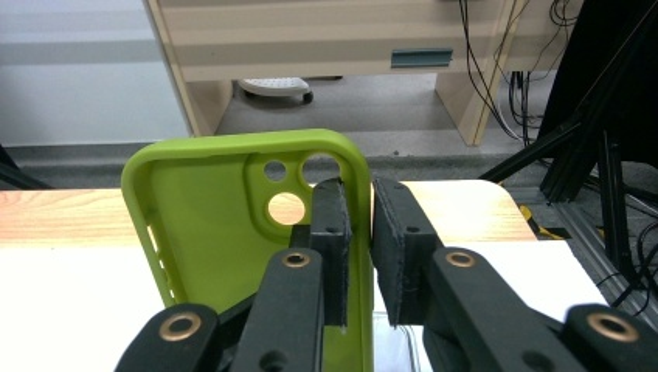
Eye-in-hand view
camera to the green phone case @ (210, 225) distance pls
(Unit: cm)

12.7

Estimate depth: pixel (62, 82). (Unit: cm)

126.0

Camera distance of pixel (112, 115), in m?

1.352

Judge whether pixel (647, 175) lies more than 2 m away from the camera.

No.

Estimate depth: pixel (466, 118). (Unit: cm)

147.4

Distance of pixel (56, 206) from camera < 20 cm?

No.

